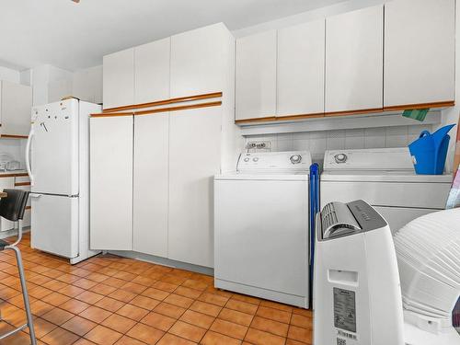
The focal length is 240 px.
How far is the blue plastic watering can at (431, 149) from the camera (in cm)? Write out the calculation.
Edges: (441, 127), (441, 174)
Actual size ≈ 30.2 cm
Size in pixels = 174 - 127 = 47 px
Depth = focal length * actual size / size in pixels = 240 * 30.2 / 47 = 154.2 cm
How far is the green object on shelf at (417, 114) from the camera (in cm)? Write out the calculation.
Edges: (401, 115), (427, 114)
Actual size ≈ 19.5 cm
Size in pixels = sqrt((427 - 401)^2 + (115 - 114)^2) = 26 px
Depth = focal length * actual size / size in pixels = 240 * 19.5 / 26 = 180.0 cm
